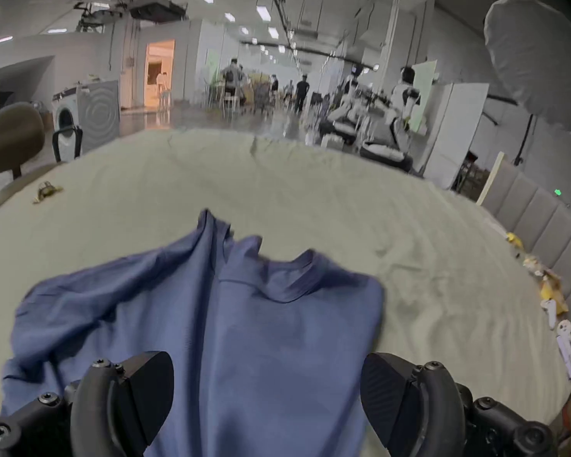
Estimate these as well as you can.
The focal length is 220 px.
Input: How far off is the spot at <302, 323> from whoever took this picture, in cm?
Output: The spot at <302, 323> sits about 20.8 cm away.
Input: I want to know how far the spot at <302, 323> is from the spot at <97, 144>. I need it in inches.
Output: The distance is about 102.1 in.
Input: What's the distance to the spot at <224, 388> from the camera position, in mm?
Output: Estimated at 145 mm.
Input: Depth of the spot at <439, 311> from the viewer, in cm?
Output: About 26.9 cm.
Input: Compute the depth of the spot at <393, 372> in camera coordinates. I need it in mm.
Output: Roughly 69 mm from the viewpoint.
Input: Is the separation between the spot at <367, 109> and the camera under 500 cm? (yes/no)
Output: yes
